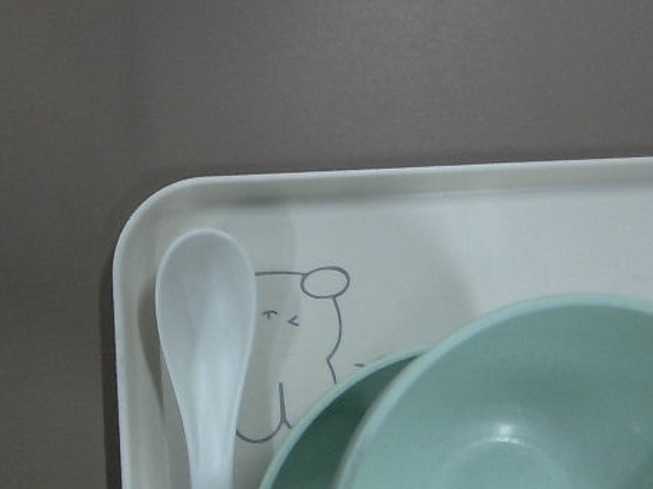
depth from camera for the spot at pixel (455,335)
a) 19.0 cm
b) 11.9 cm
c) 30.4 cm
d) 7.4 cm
a
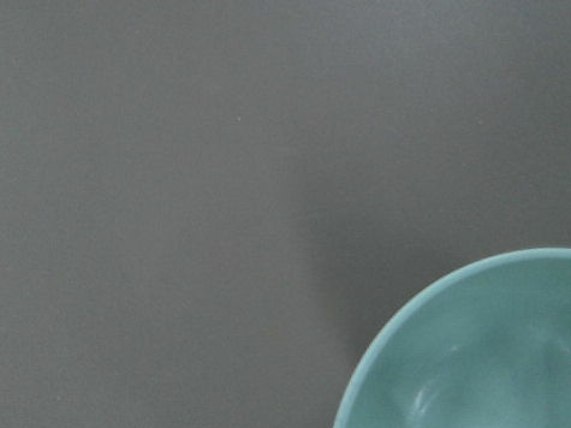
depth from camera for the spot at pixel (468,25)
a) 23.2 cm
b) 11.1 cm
a
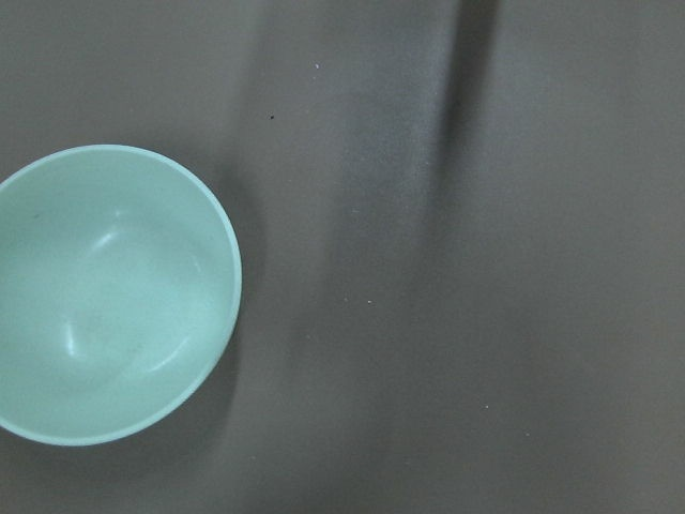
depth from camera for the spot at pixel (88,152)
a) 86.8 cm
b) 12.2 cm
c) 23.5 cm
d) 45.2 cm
c
